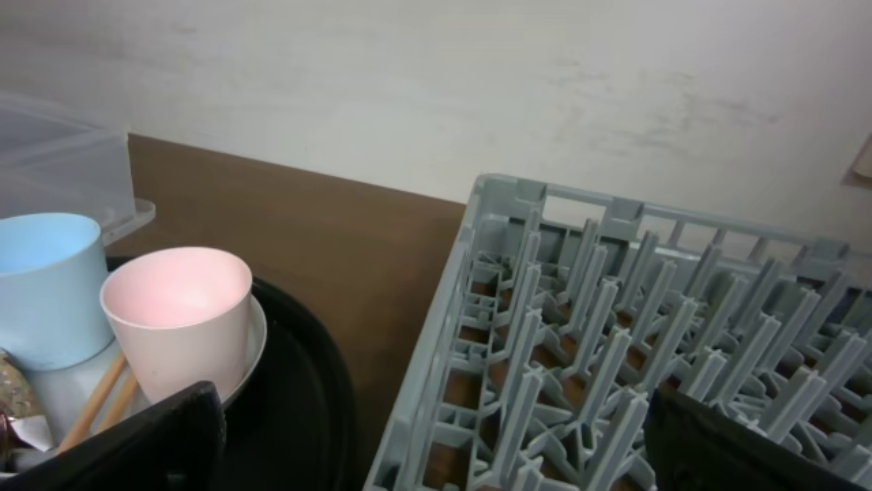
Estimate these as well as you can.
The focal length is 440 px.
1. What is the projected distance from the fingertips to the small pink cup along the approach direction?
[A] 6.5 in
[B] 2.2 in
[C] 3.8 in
[A] 6.5 in
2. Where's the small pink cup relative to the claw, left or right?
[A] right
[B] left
[B] left
